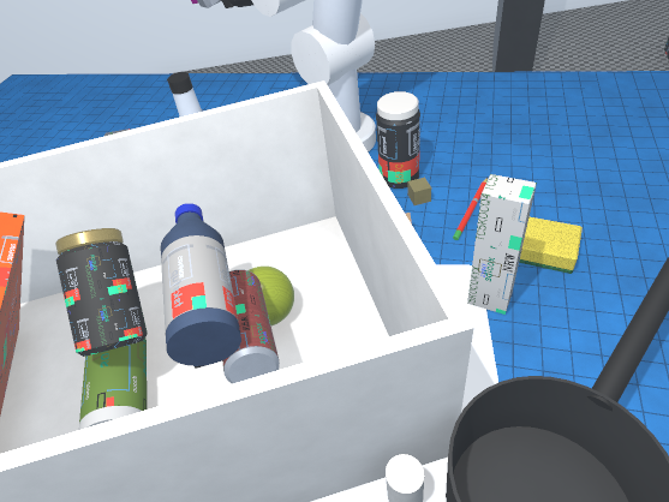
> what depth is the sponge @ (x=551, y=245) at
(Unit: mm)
About 656 millimeters.
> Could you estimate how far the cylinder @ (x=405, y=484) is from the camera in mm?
About 444 millimeters.
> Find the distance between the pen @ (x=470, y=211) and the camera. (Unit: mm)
About 746 millimeters.
